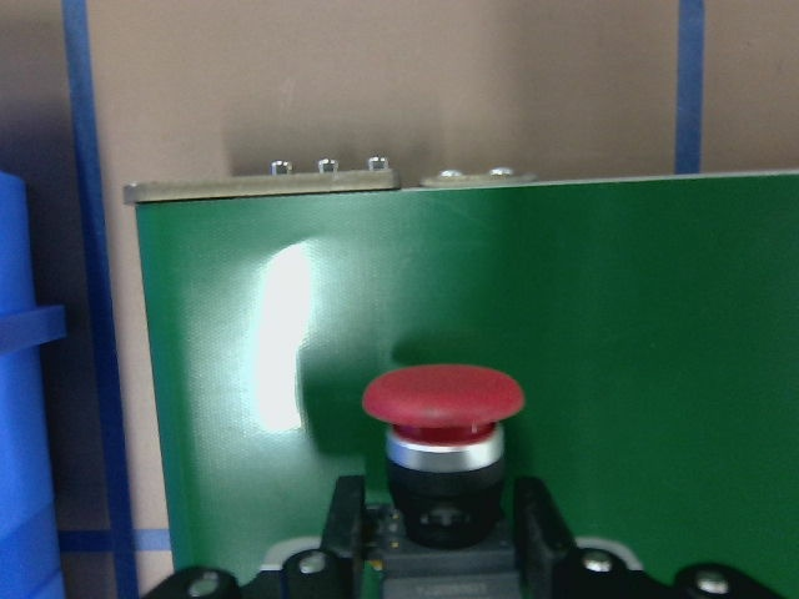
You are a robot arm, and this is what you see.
Question: If we only count the gripper's forward direction, how far is the blue bin at [29, 535] from the fingertips?
Answer: 0.065 meters

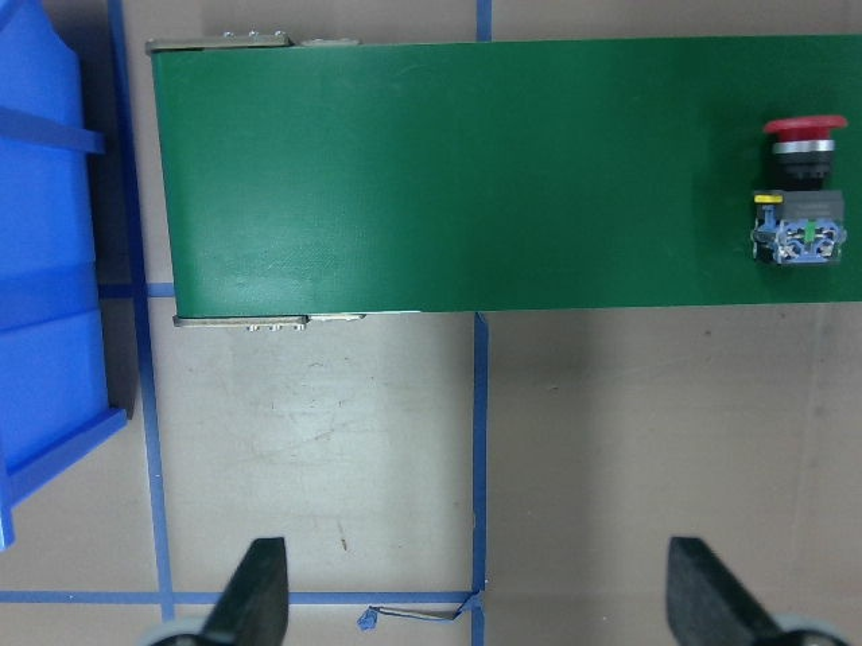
Question: If we only count the gripper's forward direction, how far is the blue bin at [55, 413] from the fingertips?
Answer: 0.221 meters

